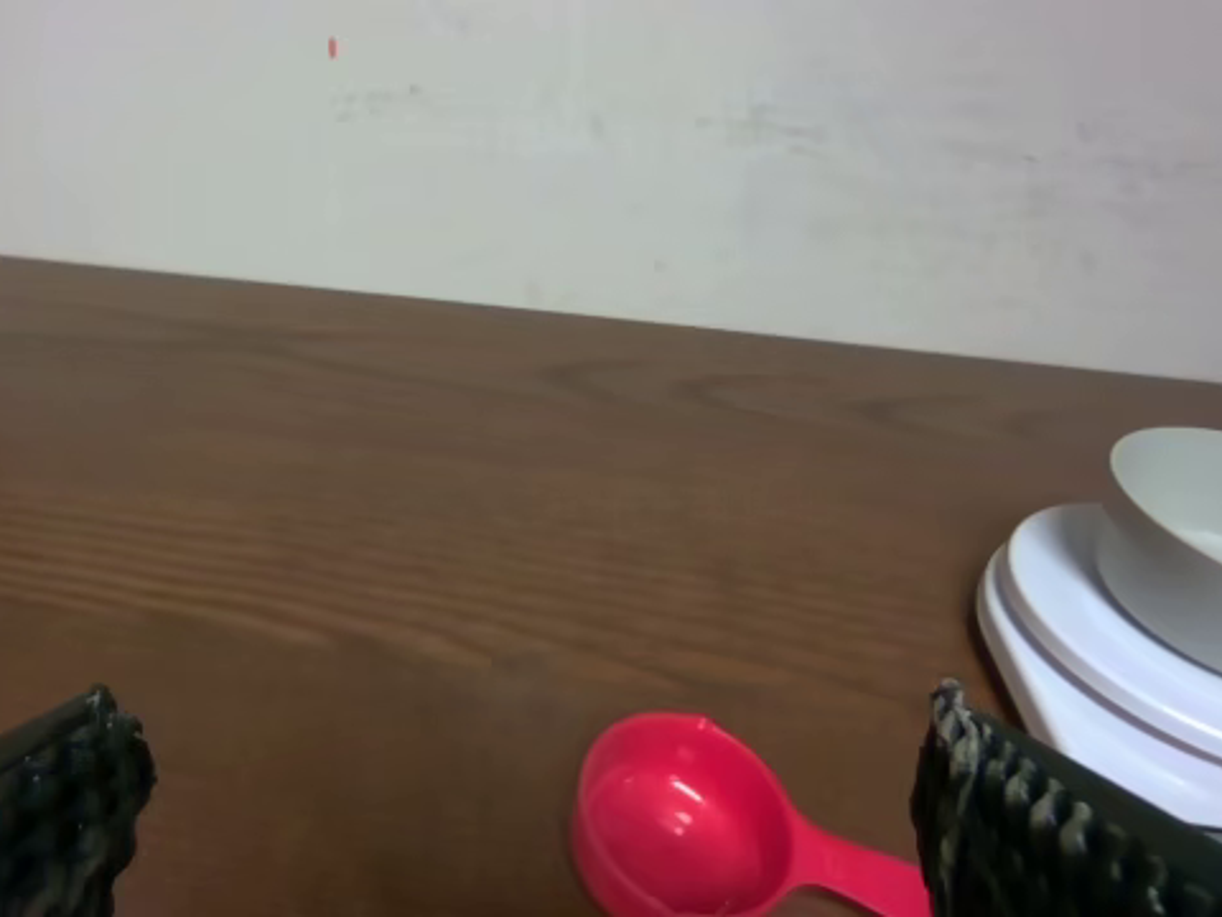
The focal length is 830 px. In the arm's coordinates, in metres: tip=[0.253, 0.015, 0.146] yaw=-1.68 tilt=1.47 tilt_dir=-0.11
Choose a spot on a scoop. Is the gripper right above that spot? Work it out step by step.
Scoop: pixel (693, 839)
Where the gripper would land: below the picture
Offset right in the picture ≈ 0.058 m
Offset up in the picture ≈ 0.089 m
Picture right, in the arm's axes = (cos(yaw), sin(yaw)) = (cos(-1.68), sin(-1.68)) = (-0.109, -0.994)
Picture up, in the arm's axes = (-sin(yaw), cos(yaw)) = (0.994, -0.109)
Move = offset right × picture right + offset up × picture up = 0.058 × (-0.109, -0.994) + 0.089 × (0.994, -0.109) = (0.082, -0.067) m
New position = tip + move = (0.253, 0.015) + (0.082, -0.067) = (0.335, -0.052) m
Length of the move = √(0.082² + (-0.067)²) = 0.106 m
Lined up (within 0.02 m)? 0.106 ≥ 0.02, so no
